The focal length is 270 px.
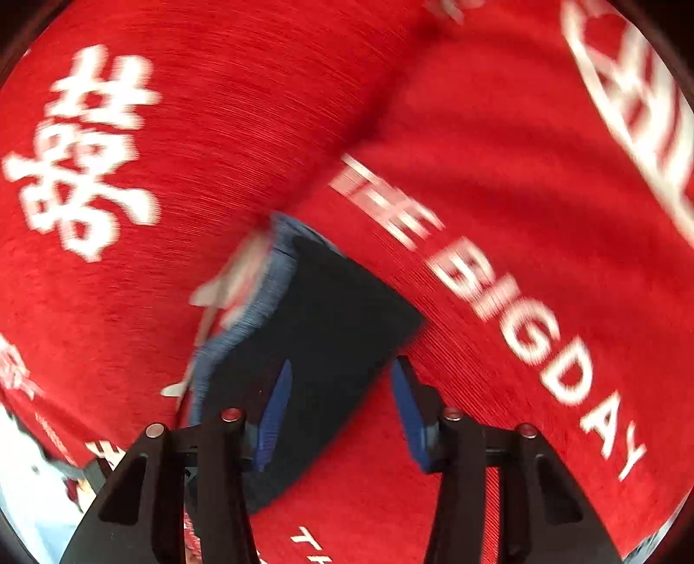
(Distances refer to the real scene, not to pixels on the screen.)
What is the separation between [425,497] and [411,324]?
118mm

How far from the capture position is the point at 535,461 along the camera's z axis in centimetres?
5.3

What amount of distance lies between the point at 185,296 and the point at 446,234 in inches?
11.05

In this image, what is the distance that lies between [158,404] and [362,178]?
1.598 ft

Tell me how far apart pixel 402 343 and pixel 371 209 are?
110mm

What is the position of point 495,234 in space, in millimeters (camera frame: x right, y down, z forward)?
(101, -39, 157)

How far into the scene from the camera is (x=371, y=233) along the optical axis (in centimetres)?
20.5

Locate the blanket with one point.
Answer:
(521, 152)

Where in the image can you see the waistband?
(260,304)

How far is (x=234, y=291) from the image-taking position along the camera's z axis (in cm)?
29.0

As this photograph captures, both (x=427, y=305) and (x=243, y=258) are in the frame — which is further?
(x=243, y=258)

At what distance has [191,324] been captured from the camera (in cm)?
30.8

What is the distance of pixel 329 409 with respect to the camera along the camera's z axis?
18.1 cm

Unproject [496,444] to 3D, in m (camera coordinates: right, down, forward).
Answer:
(0.051, 0.050, 0.069)

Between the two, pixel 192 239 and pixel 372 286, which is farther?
pixel 192 239

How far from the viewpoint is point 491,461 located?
68 millimetres

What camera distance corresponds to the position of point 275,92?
0.18 meters

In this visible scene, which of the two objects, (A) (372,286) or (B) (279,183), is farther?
(B) (279,183)

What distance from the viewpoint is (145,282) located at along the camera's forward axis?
23.7cm
